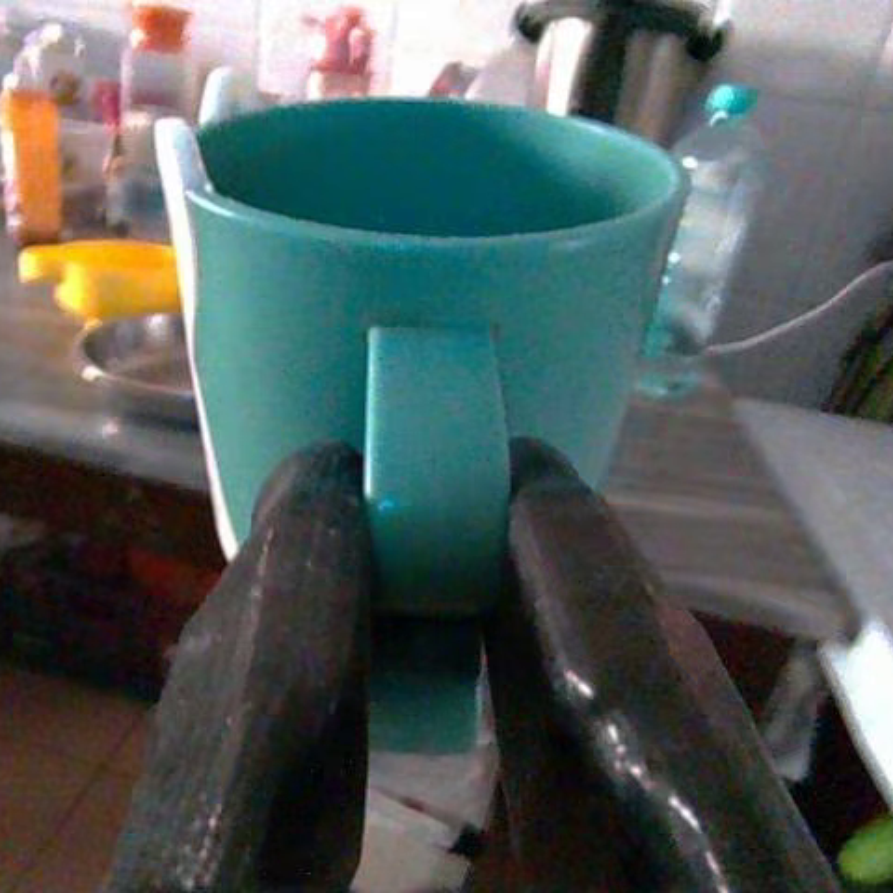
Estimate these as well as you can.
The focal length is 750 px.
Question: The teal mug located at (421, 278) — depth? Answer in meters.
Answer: Approximately 0.087 meters

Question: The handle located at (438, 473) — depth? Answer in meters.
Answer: Approximately 0.075 meters

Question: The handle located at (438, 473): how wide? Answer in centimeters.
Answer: Approximately 1.4 centimeters

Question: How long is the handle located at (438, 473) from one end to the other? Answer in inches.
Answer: Approximately 1.3 inches

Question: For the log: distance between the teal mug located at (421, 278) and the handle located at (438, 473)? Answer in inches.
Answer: Approximately 1.0 inches

